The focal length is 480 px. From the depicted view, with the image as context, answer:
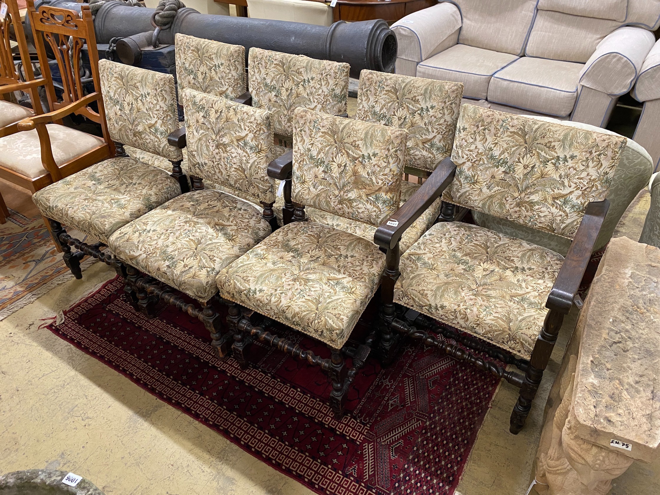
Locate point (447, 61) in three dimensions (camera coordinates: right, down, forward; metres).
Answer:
(0.84, -1.33, 3.41)

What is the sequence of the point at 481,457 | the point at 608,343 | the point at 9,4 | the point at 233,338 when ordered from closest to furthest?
the point at 608,343 → the point at 481,457 → the point at 233,338 → the point at 9,4

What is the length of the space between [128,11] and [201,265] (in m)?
2.63

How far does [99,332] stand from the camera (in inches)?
83.8

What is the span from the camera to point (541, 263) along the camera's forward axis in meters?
1.66

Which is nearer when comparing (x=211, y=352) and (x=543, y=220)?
(x=543, y=220)

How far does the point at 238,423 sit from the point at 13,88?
2212 millimetres

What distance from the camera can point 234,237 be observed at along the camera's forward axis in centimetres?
189

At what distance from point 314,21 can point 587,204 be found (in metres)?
3.18

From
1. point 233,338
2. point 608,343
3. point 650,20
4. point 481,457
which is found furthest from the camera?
point 650,20

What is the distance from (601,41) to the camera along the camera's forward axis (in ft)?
10.4

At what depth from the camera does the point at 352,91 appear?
415 cm

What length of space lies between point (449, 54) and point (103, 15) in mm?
2569

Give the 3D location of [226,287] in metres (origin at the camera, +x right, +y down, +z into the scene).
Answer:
(-0.37, 0.14, 1.70)

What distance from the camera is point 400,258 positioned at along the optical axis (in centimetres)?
171

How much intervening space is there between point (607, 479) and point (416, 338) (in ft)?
2.30

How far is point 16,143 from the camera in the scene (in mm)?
2449

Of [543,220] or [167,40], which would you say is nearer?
[543,220]

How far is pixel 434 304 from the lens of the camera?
1.58 m

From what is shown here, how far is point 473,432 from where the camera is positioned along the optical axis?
1.70 m

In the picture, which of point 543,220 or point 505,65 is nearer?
point 543,220

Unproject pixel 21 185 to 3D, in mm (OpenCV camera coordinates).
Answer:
(-1496, -300, 2318)

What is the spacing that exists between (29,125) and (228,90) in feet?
3.06
